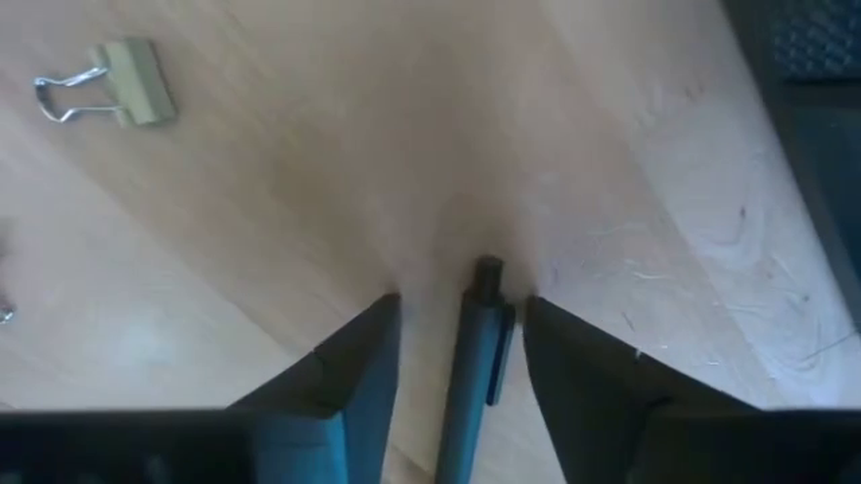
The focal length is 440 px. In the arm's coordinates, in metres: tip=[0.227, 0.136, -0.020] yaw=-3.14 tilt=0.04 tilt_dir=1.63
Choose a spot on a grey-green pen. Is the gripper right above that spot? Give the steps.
Grey-green pen: pixel (474, 370)
Going straight down, the gripper lands at: (472, 315)
Offset right in the image ≈ -0.001 m
Offset up in the image ≈ -0.005 m
Image right, in the arm's axes = (cos(yaw), sin(yaw)) = (cos(-3.14), sin(-3.14)) = (-1.000, -0.002)
Image up, in the arm's axes = (-sin(yaw), cos(yaw)) = (0.002, -1.000)
Move = offset right × image right + offset up × image up = -0.001 × (-1.000, -0.002) + (-0.005) × (0.002, -1.000) = (0.001, 0.005) m
Goal = tip + move = (0.227, 0.136) + (0.001, 0.005) = (0.228, 0.141) m
Length of the move = √(0.001² + 0.005²) = 0.005 m
Lined up (within 0.02 m)? 0.005 < 0.02, so yes
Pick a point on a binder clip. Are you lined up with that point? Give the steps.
Binder clip: pixel (116, 82)
Going straight down, the gripper lands at: (472, 315)
Offset right in the image ≈ -0.064 m
Offset up in the image ≈ 0.055 m
Image right, in the arm's axes = (cos(yaw), sin(yaw)) = (cos(-3.14), sin(-3.14)) = (-1.000, -0.002)
Image up, in the arm's axes = (-sin(yaw), cos(yaw)) = (0.002, -1.000)
Move = offset right × image right + offset up × image up = -0.064 × (-1.000, -0.002) + 0.055 × (0.002, -1.000) = (0.064, -0.055) m
Goal = tip + move = (0.227, 0.136) + (0.064, -0.055) = (0.291, 0.081) m
Length of the move = √(0.064² + (-0.055)²) = 0.084 m
Lined up (within 0.02 m)? 0.084 ≥ 0.02, so no
